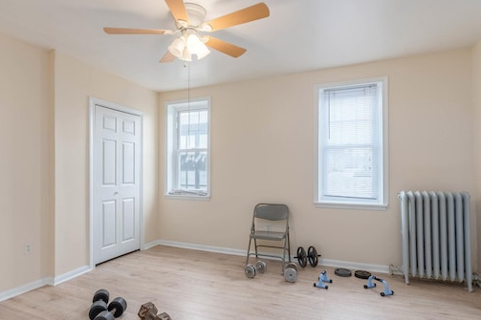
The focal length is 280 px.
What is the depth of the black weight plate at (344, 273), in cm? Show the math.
Opposite edges: (333, 272), (352, 273)
Physical size ≈ 21.9 cm
Size in the image = √((352 − 333)² + (273 − 272)²) = 19 px
Depth = focal length × physical size / size in the image = 280 × 21.9 / 19 = 322.7 cm
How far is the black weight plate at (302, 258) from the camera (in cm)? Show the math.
Opposite edges: (298, 247), (304, 267)
Physical size ≈ 27.6 cm
Size in the image = √((304 − 298)² + (267 − 247)²) = 21 px
Depth = focal length × physical size / size in the image = 280 × 27.6 / 21 = 368.0 cm
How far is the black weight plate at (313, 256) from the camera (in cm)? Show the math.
Opposite edges: (313, 246), (313, 267)
Physical size ≈ 27.1 cm
Size in the image = 267 − 246 = 21 px
Depth = focal length × physical size / size in the image = 280 × 27.1 / 21 = 361.3 cm
